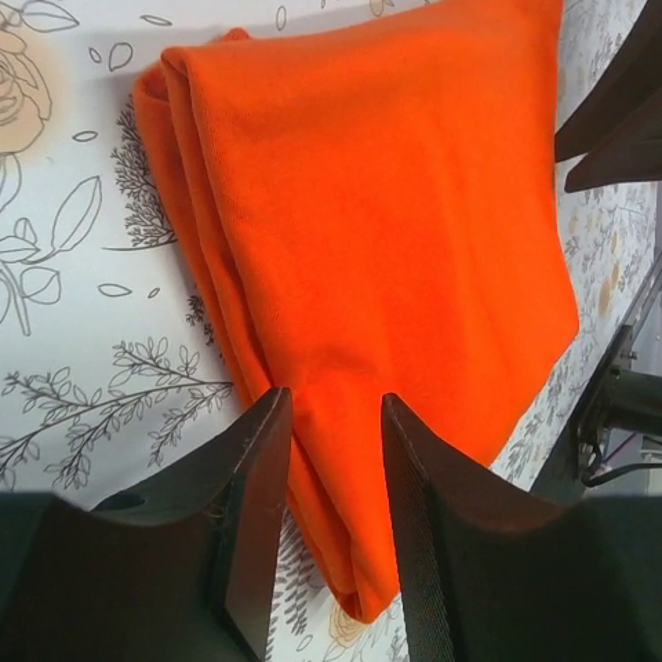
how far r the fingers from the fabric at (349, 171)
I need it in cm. 7.0
